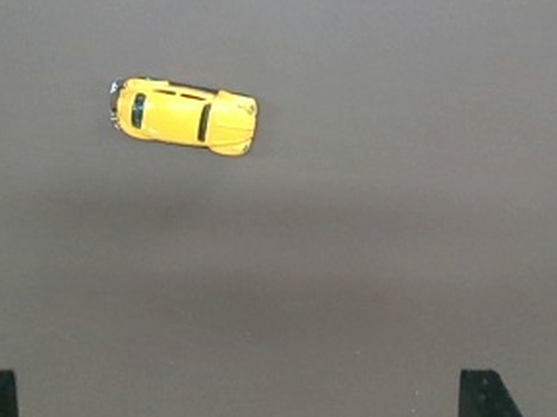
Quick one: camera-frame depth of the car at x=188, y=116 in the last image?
approx. 55.4 cm
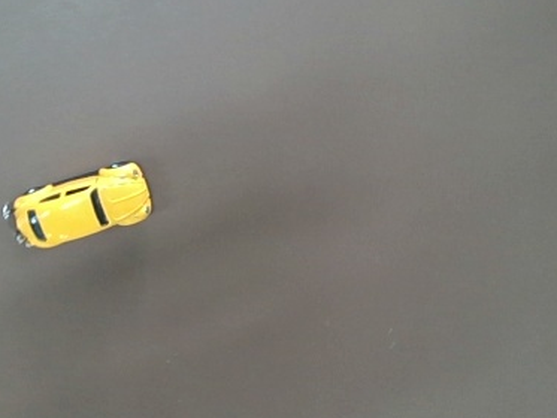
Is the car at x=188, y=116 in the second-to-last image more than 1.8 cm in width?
yes
